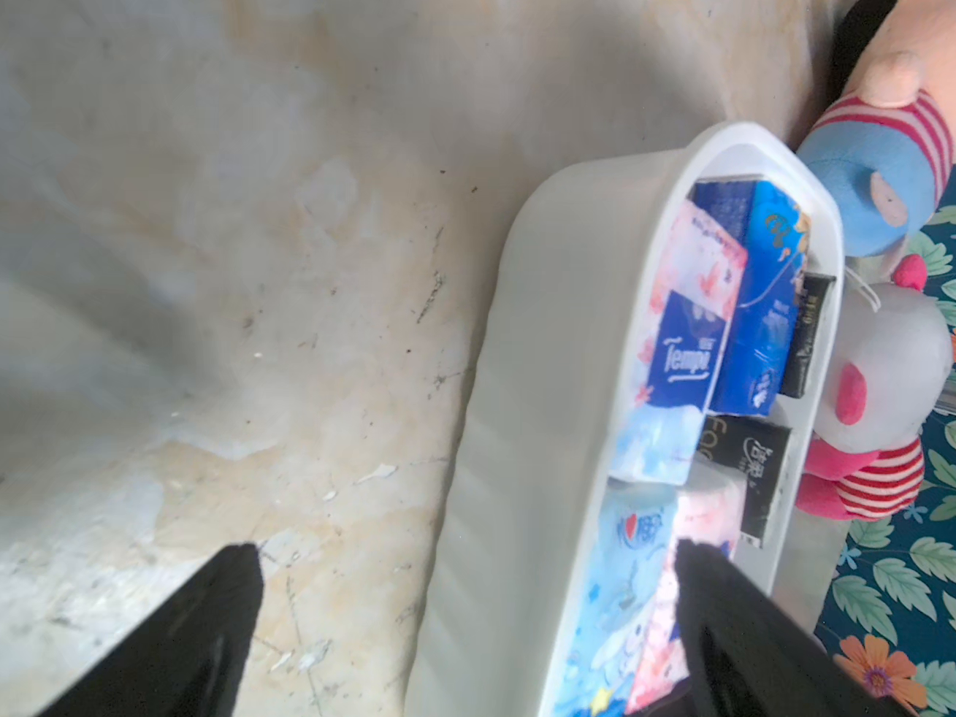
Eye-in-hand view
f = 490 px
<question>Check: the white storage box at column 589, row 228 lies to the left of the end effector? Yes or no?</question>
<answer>no</answer>
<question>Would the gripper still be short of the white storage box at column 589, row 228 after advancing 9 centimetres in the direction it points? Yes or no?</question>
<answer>no</answer>
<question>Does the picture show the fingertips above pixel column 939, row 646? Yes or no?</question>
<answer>yes</answer>
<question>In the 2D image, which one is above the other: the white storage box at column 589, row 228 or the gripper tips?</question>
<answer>the white storage box at column 589, row 228</answer>
